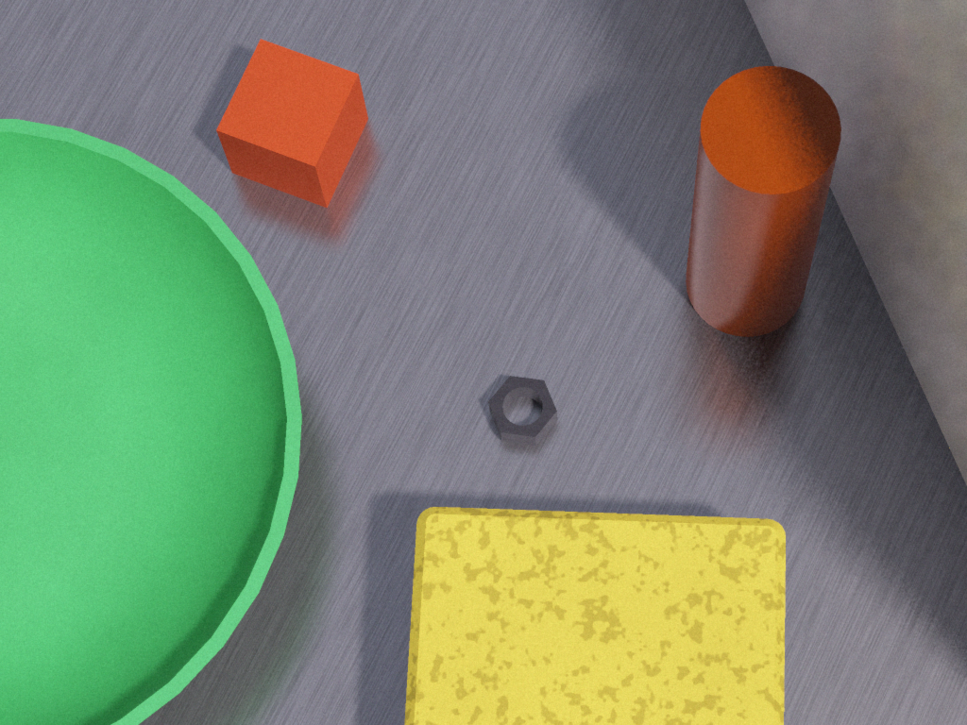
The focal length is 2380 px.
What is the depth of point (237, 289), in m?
0.496
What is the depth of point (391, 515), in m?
0.507
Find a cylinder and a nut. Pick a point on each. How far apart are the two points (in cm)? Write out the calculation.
Cylinder: at (759, 197), depth ≈ 44.2 cm
Nut: at (515, 392), depth ≈ 51.0 cm
Offset in the image plane ≈ 5.8 cm
Depth offset = 51.0 - 44.2 = 6.8 cm
Distance = sqrt(offset in the image plane^2 + depth offset^2) = sqrt(5.8^2 + 6.8^2) = 8.9 cm
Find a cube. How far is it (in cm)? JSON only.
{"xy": [293, 123], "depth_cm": 51.2}
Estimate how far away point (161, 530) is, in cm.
50.3
